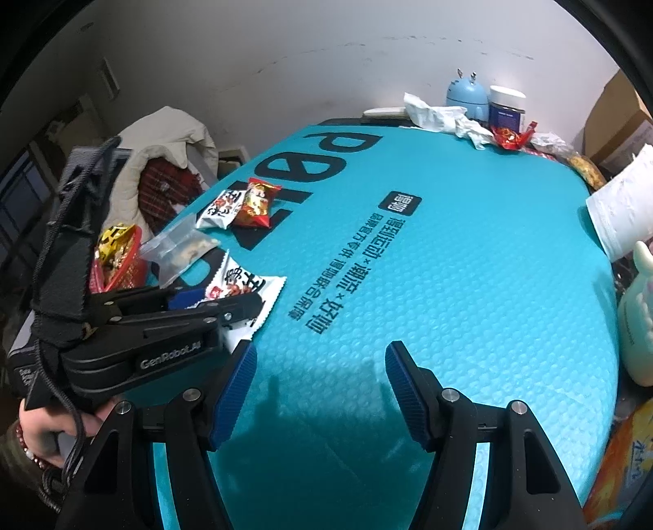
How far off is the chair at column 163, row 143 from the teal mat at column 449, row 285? 35.5 in.
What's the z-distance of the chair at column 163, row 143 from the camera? 24.8 in.
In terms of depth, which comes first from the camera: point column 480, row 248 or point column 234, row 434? Point column 234, row 434.
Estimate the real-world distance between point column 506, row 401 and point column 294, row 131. 31.3 in.
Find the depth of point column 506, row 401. 4.3 in.
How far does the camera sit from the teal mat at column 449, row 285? 6.8 in.
